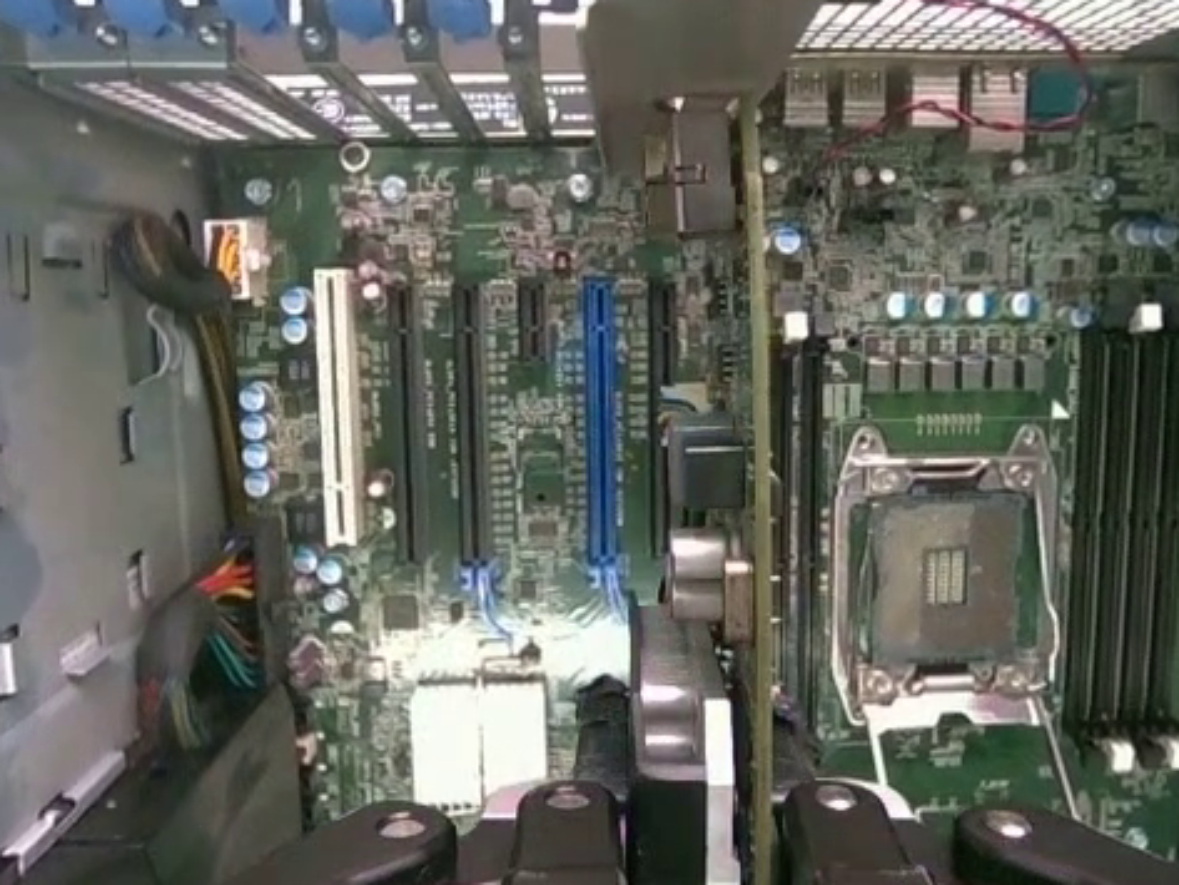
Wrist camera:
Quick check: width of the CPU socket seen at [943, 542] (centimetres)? 7.4 cm
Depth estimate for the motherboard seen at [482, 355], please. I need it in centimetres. 31.3 cm
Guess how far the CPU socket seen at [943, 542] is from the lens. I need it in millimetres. 328 mm
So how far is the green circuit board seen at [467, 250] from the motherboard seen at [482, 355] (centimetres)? 3.3 cm
